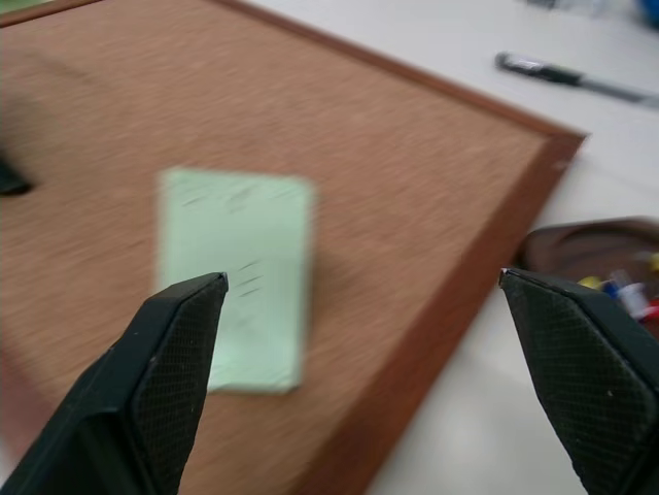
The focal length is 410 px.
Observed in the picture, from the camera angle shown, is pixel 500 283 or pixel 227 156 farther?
pixel 227 156

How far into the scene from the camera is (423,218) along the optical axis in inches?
7.37

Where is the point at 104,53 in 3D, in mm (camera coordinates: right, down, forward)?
(-149, -132, 269)

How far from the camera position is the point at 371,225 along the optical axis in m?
0.18

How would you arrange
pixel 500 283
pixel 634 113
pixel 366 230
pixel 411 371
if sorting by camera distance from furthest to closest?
pixel 634 113
pixel 366 230
pixel 411 371
pixel 500 283

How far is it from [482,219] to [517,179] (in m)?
0.04

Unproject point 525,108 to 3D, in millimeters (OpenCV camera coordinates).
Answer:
(133, -92, 265)

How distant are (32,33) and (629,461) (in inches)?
15.04

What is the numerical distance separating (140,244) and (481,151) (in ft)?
0.59

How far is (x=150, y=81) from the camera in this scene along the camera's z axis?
249mm

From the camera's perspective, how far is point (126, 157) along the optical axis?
0.663 ft

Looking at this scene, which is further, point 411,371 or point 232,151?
point 232,151

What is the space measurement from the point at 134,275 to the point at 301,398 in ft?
0.27

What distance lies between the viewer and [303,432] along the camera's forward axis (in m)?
0.12

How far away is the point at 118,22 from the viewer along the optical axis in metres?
0.30

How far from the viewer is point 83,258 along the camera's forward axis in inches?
6.34

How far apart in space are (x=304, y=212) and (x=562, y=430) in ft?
0.33

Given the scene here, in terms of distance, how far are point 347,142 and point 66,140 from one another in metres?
0.15

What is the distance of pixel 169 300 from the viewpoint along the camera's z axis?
0.08m

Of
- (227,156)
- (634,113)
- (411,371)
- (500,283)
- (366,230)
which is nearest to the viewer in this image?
(500,283)

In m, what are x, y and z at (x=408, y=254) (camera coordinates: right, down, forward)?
(0.035, 0.003, 0.173)

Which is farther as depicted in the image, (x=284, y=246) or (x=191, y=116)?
(x=191, y=116)

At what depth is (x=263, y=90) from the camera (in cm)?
25.0
